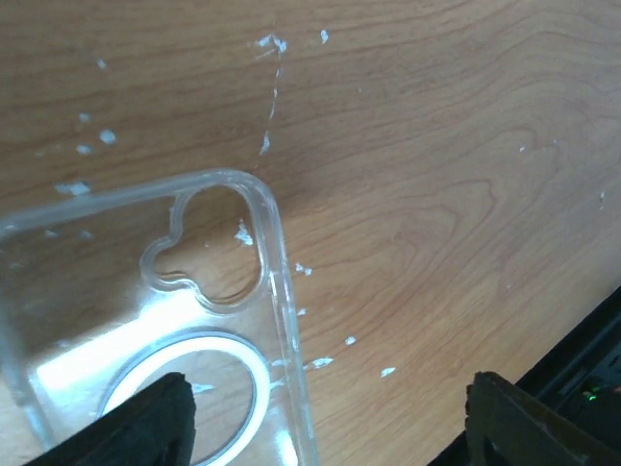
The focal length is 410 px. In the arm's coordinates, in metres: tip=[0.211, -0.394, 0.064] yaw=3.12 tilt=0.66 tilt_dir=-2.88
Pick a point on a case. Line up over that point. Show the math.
Case: pixel (123, 291)
Spot straight below the gripper: (235, 320)
Gap right in the picture ≈ -0.032 m
Gap up in the picture ≈ 0.018 m
Picture right, in the arm's axes = (cos(yaw), sin(yaw)) = (cos(3.12), sin(3.12)) = (-1.000, 0.022)
Picture up, in the arm's axes = (-sin(yaw), cos(yaw)) = (-0.022, -1.000)
Move = gap right × picture right + gap up × picture up = -0.032 × (-1.000, 0.022) + 0.018 × (-0.022, -1.000) = (0.032, -0.019) m
New position = tip + move = (0.211, -0.394) + (0.032, -0.019) = (0.243, -0.413) m
Length of the move = √(0.032² + (-0.019)²) = 0.037 m
Lined up before moving (within 0.02 m)? 0.037 ≥ 0.02, so no
